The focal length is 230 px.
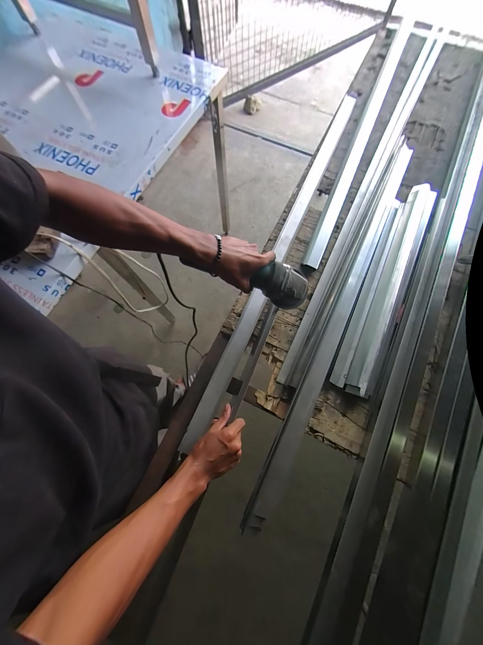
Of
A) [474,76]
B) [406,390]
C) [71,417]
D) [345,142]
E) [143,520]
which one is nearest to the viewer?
[71,417]

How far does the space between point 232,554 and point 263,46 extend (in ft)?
10.906

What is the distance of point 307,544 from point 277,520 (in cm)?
16.6

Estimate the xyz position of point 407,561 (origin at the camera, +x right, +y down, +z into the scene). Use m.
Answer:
(0.313, 0.449, 0.432)

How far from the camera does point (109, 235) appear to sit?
341mm

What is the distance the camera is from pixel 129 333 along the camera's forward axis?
1.392 metres

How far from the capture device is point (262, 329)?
561 mm

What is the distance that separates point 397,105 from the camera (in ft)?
2.534

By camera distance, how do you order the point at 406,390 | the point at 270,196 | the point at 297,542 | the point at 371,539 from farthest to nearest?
the point at 270,196
the point at 297,542
the point at 406,390
the point at 371,539

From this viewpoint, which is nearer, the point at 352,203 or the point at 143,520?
the point at 143,520

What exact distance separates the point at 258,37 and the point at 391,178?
199.3 cm

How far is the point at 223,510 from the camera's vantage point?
1214mm

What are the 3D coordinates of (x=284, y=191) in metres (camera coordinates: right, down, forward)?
(0.319, -0.964, 1.697)

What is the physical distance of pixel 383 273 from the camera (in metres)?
0.584

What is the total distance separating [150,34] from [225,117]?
144.9 cm

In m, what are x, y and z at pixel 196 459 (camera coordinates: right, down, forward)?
(-0.079, 0.243, 0.409)

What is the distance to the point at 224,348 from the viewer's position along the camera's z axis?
0.547m

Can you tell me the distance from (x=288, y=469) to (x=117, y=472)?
3.782 feet

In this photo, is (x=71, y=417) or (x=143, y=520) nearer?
(x=71, y=417)

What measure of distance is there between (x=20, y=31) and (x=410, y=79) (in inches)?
55.84

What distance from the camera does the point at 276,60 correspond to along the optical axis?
1.924 m

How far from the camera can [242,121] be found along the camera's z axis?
6.222 feet
